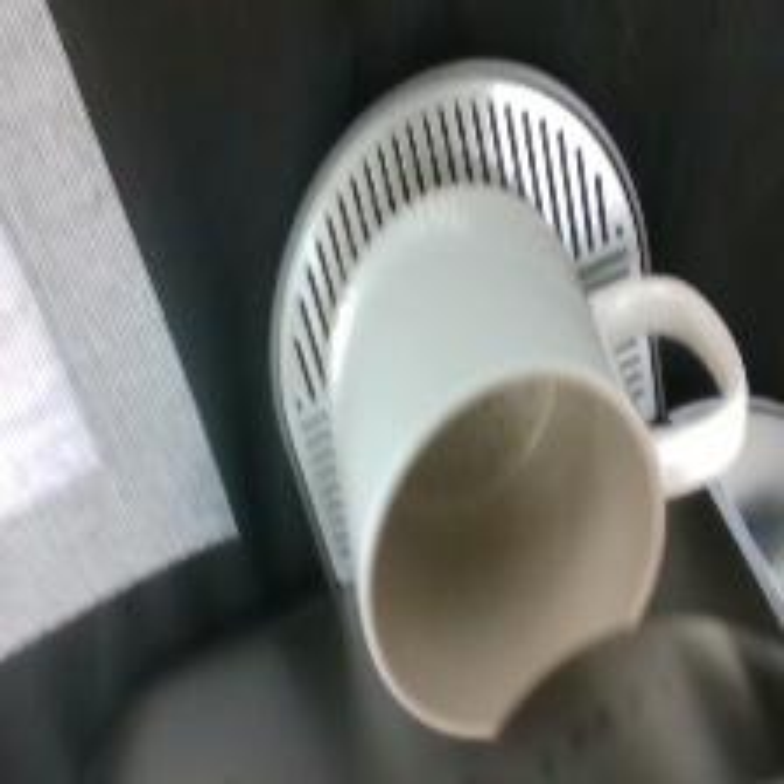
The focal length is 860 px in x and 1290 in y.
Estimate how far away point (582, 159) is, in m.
0.32
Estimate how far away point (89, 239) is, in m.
0.32
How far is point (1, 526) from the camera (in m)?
0.36
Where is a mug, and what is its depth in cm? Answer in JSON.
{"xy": [505, 488], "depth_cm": 34.2}
